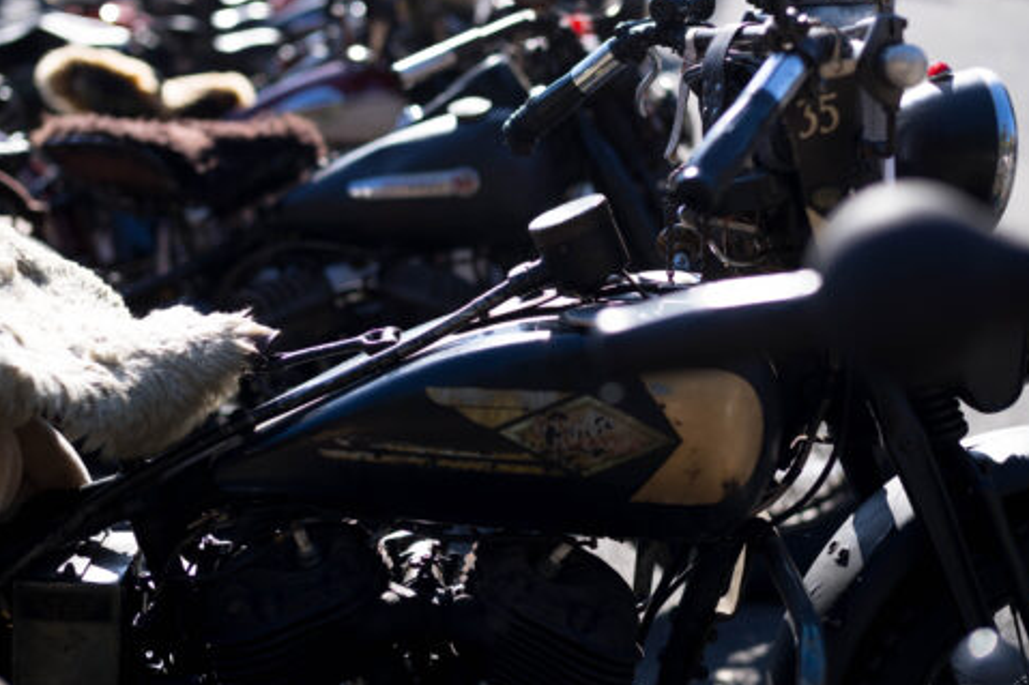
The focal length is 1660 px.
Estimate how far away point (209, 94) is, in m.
5.992
